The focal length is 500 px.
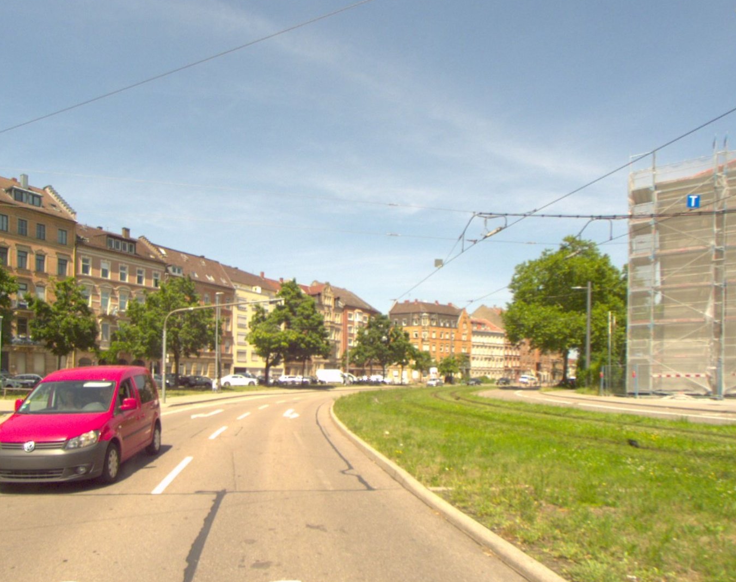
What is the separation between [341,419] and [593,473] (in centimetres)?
942

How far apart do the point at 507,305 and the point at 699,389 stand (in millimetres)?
28170

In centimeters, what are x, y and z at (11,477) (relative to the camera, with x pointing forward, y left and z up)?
(538, 465, -236)

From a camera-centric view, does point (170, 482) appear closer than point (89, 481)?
No

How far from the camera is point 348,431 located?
43.4ft

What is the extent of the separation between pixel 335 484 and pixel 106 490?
3418mm

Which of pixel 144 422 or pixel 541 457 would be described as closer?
pixel 144 422

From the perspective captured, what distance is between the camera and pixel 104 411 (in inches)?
298

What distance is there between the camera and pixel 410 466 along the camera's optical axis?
8.31m

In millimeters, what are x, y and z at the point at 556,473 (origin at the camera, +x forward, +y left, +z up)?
(8039, -2787, -2822)

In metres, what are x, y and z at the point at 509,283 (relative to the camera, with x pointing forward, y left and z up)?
(64.45, -15.57, 0.41)

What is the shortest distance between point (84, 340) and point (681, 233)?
39.3 m

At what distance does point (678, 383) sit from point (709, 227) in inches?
356

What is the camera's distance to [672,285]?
33342 millimetres

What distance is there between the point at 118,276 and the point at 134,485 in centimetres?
5610

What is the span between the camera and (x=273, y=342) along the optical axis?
5431 centimetres

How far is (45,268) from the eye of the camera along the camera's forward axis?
47627mm

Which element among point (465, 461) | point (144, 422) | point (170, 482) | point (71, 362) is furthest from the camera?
point (71, 362)

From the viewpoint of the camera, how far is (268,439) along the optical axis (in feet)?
40.9

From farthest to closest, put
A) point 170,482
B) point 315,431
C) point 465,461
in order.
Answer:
point 315,431 → point 465,461 → point 170,482

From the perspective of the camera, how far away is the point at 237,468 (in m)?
8.37

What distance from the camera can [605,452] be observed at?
10536 millimetres

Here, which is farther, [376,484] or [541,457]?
[541,457]
